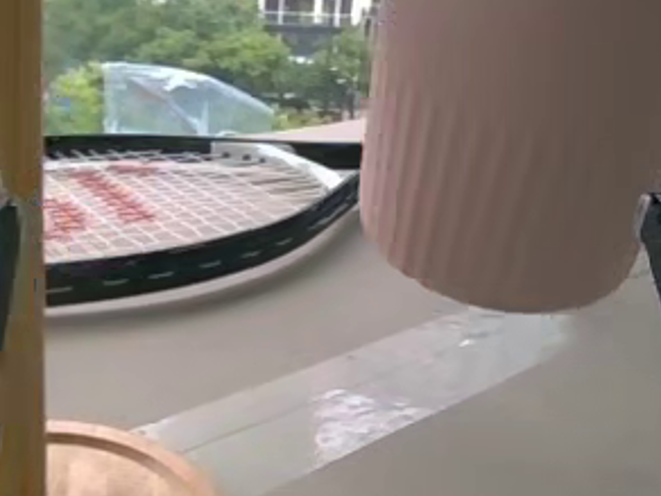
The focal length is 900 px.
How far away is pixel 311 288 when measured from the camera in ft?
1.437

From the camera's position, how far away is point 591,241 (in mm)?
241

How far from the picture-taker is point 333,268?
0.463 m

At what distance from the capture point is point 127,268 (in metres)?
0.401

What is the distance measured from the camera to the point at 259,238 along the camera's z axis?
0.445 metres

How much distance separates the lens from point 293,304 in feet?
1.382

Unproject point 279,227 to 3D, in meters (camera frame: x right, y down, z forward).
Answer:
(-0.026, -0.011, 0.458)

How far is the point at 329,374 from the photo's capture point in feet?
1.191

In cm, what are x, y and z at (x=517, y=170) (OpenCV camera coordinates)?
(4.6, -1.9, 22.6)

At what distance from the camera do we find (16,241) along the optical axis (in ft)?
0.312

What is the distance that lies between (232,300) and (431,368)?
103 mm

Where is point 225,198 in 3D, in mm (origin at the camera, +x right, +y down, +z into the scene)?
(-63, -30, 534)

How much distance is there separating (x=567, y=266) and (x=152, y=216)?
306mm

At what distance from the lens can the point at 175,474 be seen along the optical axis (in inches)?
10.42

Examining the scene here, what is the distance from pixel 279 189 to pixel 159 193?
0.243 ft
